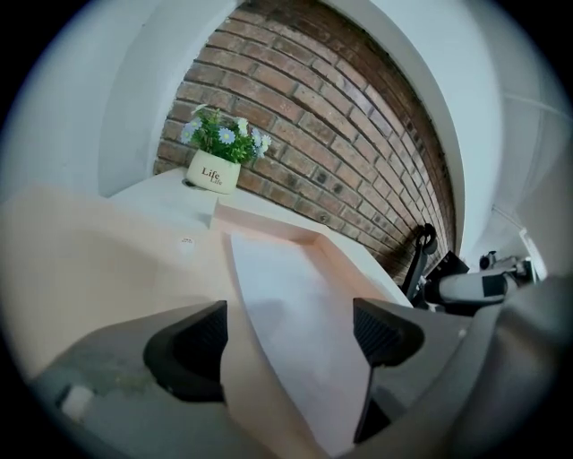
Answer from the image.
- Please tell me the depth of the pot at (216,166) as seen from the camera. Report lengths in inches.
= 10.0
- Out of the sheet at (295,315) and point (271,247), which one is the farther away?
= point (271,247)
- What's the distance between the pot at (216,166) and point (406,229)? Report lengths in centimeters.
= 95.5
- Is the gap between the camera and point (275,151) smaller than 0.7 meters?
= yep
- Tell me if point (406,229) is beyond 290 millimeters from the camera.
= yep
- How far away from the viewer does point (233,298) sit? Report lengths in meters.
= 0.124
